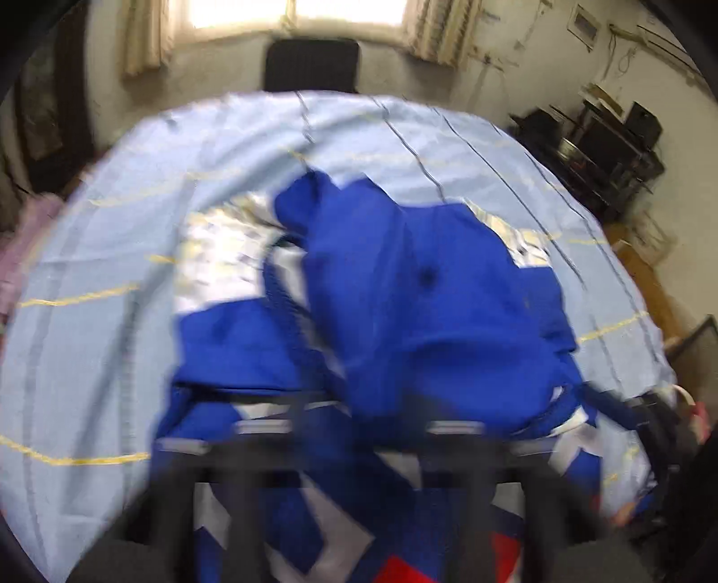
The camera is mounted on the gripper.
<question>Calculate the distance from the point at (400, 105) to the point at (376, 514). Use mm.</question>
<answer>I'd say 673 mm.</answer>
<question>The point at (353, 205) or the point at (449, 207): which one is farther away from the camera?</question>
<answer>the point at (449, 207)</answer>
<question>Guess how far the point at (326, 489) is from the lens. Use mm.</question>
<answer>About 131 mm from the camera.</answer>
